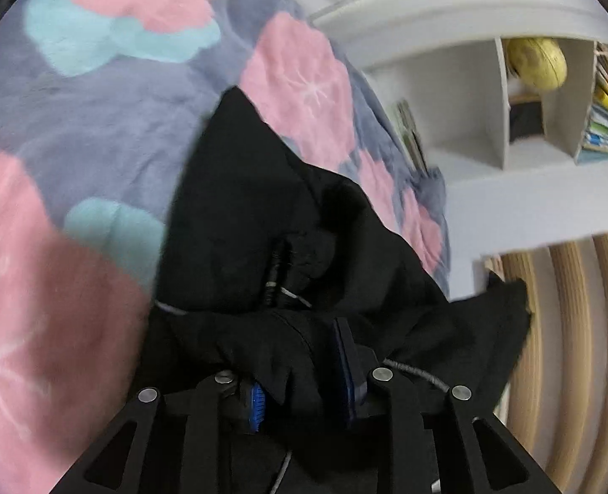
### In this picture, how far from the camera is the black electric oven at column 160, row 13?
I don't see a black electric oven.

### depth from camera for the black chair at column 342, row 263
I can't tell, because I don't see any black chair.

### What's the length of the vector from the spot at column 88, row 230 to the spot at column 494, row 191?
About 1.036 m.

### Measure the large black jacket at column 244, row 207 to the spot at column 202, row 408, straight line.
About 0.124 m.

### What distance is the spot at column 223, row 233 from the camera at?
About 0.150 m.

